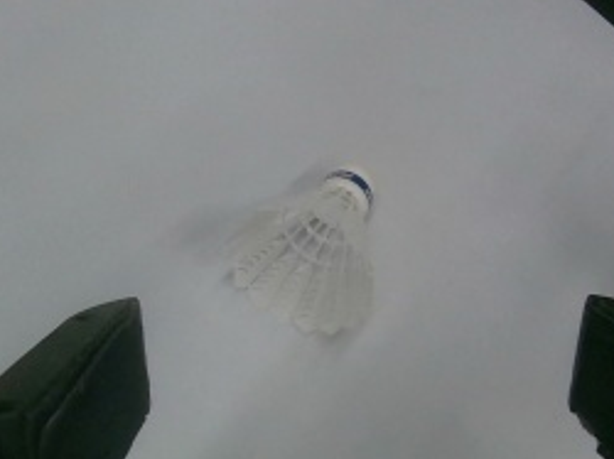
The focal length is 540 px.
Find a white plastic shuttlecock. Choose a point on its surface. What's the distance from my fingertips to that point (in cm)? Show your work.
Where the fingertips would meet: pixel (353, 327), depth ≈ 11.4 cm
White plastic shuttlecock: pixel (300, 271), depth ≈ 25.0 cm
Forward = object depth − fingertip depth = 25.0 − 11.4 = 13.6 cm
Right of the fingertips ≈ -1.3 cm
Down from the fingertips ≈ -1.7 cm
Straight-line distance = √(forward² + right² + down²) = √(13.6² + (-1.3)² + (-1.7)²) = 13.8 cm
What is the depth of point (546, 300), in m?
0.285
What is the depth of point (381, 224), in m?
0.273
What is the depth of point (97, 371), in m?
0.076
